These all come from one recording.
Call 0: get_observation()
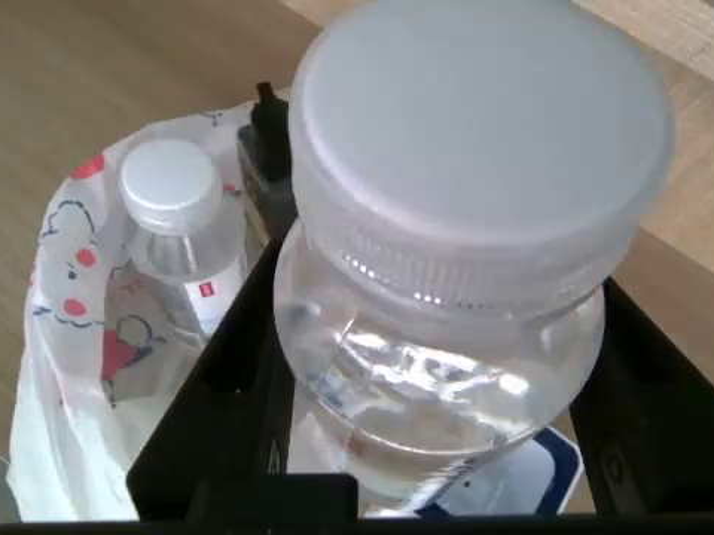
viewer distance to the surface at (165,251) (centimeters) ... 23
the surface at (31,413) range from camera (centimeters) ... 27
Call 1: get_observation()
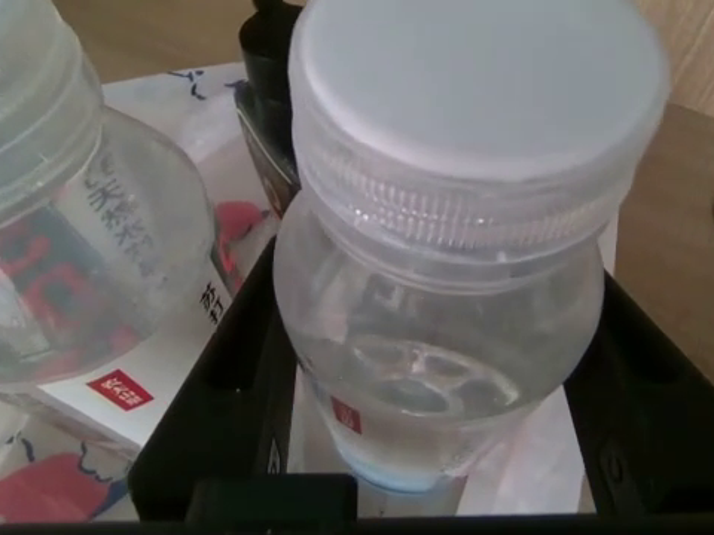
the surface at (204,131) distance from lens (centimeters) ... 23
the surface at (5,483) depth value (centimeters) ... 20
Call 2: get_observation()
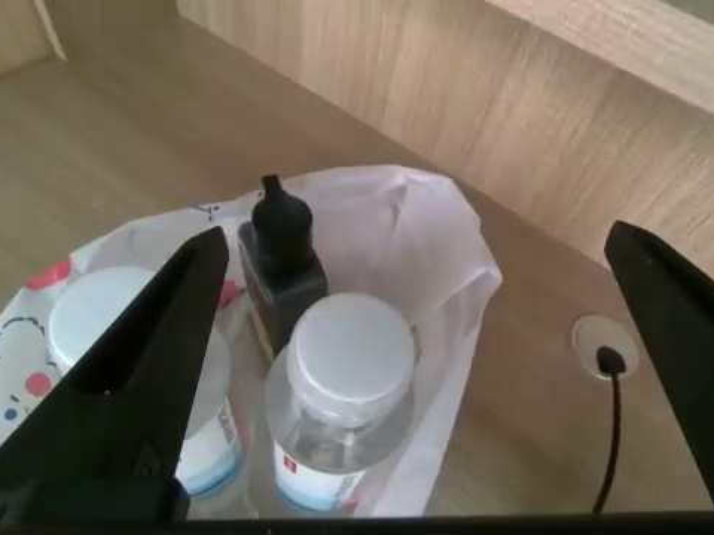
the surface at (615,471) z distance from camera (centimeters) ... 32
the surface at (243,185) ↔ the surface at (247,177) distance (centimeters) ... 1
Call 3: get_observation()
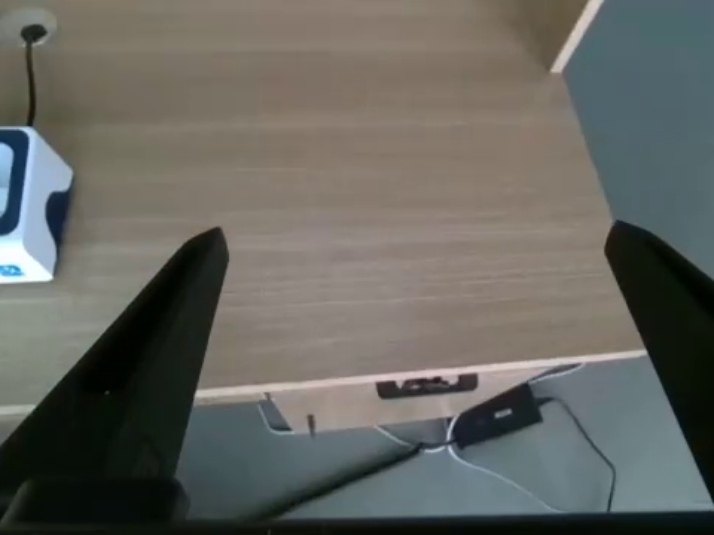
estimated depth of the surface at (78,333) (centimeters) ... 37
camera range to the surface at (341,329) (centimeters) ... 39
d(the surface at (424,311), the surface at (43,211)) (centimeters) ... 31
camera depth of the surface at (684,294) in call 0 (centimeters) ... 41
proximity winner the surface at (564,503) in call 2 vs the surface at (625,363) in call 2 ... surface at (564,503) in call 2
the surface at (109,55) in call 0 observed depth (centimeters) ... 43
